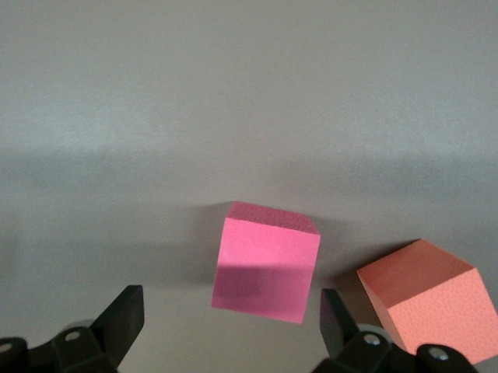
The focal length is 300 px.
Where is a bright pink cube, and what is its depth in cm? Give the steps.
Pixel: (266, 265)
Opposite edges: (218, 252), (313, 271)
Span in pixels = sqrt((313 - 218)**2 + (271 - 252)**2) = 97 px
Physical span ~ 6.0 cm
Distance from the camera = focal length * physical span / span in pixels = 300 * 6.0 / 97 = 18.6 cm
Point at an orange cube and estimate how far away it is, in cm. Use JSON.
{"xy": [432, 300], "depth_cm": 18.7}
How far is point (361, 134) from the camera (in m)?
0.23
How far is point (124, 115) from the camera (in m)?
0.23
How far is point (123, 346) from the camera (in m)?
0.13
